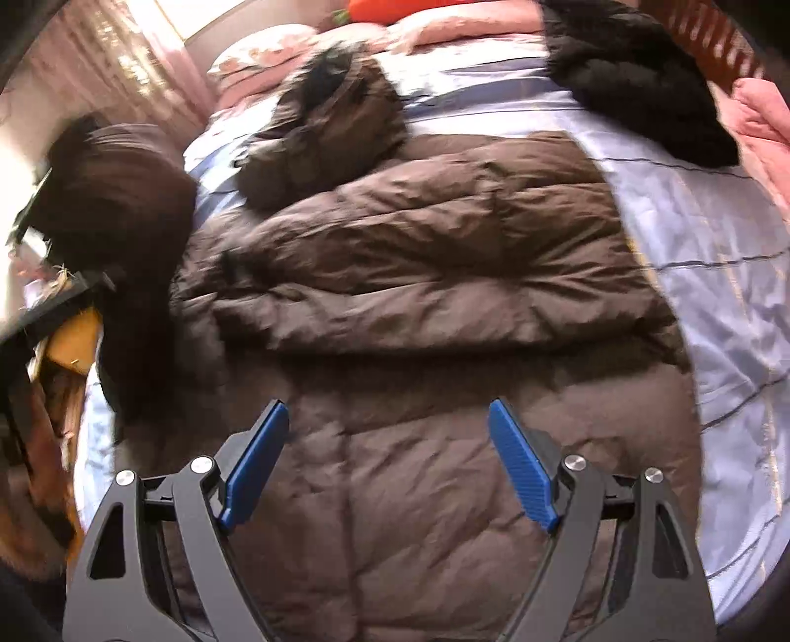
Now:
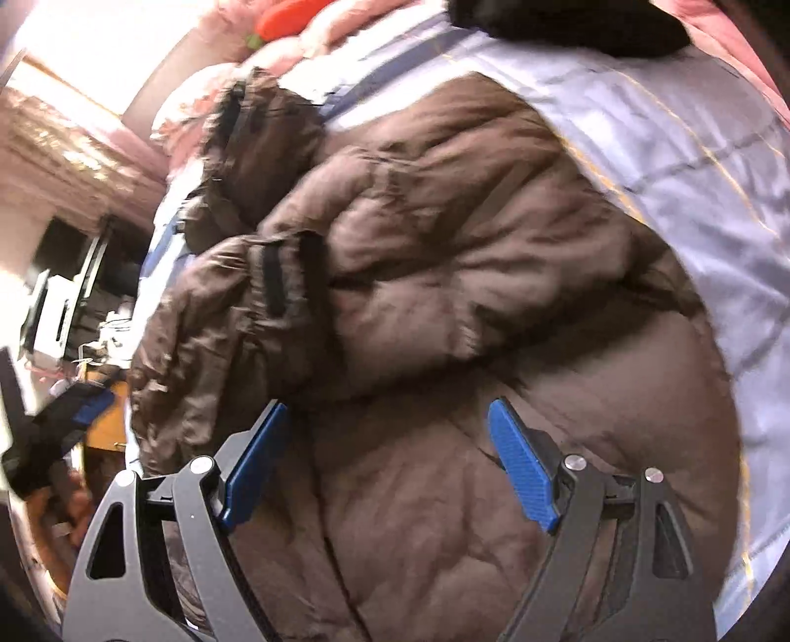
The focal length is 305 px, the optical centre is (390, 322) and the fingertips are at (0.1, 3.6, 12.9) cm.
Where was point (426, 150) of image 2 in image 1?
[527, 186]
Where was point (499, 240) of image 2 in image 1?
[561, 273]
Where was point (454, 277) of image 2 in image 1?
[522, 289]
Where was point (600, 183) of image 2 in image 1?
[637, 257]
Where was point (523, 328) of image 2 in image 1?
[563, 342]
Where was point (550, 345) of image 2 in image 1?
[578, 361]
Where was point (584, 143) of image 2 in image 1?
[632, 222]
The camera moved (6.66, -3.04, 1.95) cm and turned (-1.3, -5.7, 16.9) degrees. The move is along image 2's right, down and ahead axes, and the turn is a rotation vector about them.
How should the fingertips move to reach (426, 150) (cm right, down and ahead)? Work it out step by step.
Same point in image 1: (527, 186)
Lens distortion: too large to triangulate
Depth ≈ 18.0 cm
Right of the camera ≈ 2.4 cm
Down from the camera ≈ -11.5 cm
From the fingertips = (right, down, depth) - fingertips = (2.4, -11.5, 18.0) - (0.1, 3.6, 12.9) = (2.3, -15.1, 5.1) cm
Between the fingers? no
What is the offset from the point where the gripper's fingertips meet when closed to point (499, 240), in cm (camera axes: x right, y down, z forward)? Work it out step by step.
Same point in image 1: (561, 273)
Lens distortion: too large to triangulate
Depth ≈ 16.4 cm
Right of the camera ≈ 6.3 cm
Down from the camera ≈ -4.7 cm
From the fingertips = (right, down, depth) - fingertips = (6.3, -4.7, 16.4) - (0.1, 3.6, 12.9) = (6.2, -8.3, 3.5) cm
Between the fingers? no
